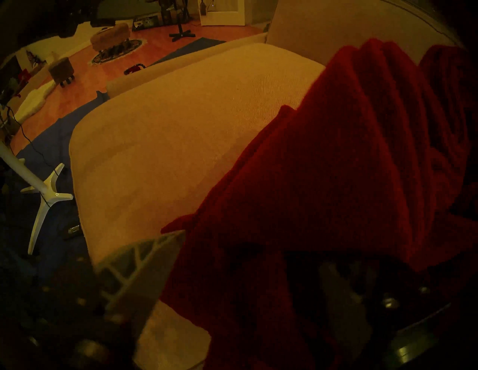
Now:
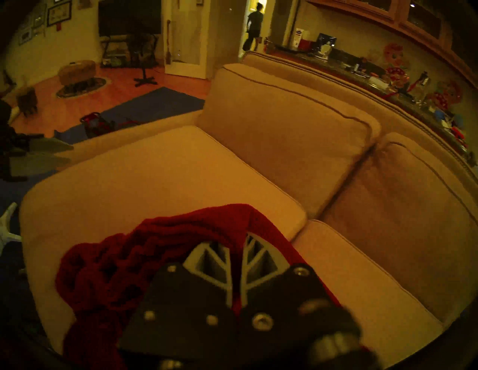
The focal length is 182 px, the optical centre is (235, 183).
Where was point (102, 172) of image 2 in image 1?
[172, 84]
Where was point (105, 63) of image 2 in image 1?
[136, 25]
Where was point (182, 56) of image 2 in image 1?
[217, 6]
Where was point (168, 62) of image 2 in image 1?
[203, 13]
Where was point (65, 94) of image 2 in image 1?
[101, 60]
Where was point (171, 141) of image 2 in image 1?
[244, 53]
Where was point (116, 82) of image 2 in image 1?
[152, 41]
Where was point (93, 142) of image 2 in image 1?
[151, 66]
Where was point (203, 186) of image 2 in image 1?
[303, 88]
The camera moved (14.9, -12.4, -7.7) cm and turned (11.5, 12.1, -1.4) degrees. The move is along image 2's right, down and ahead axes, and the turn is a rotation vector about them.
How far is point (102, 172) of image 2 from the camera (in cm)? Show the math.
Match in image 1: (172, 84)
Lens distortion: too large to triangulate
Depth by eye: about 47.6 cm
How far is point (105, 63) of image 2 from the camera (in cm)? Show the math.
Match in image 1: (136, 25)
Lens distortion: too large to triangulate
Depth by eye: about 322.4 cm
